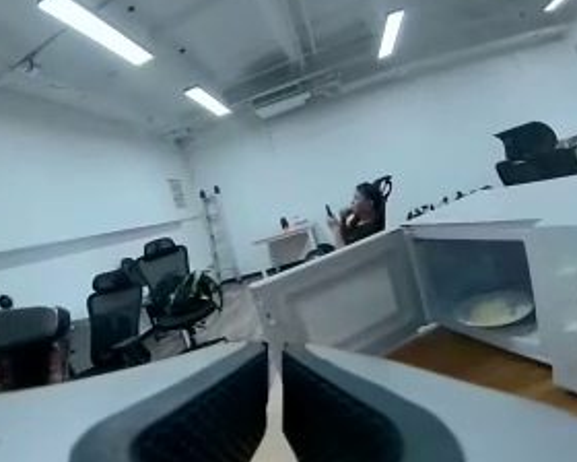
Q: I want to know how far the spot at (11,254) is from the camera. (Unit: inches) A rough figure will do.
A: About 90 in
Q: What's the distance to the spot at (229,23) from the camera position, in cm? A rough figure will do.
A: About 328 cm
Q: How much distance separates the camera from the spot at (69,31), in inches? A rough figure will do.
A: About 90 in
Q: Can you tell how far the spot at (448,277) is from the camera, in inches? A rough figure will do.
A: About 27 in
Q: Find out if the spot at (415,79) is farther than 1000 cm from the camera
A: No
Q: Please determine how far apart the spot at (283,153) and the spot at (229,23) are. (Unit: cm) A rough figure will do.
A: About 265 cm
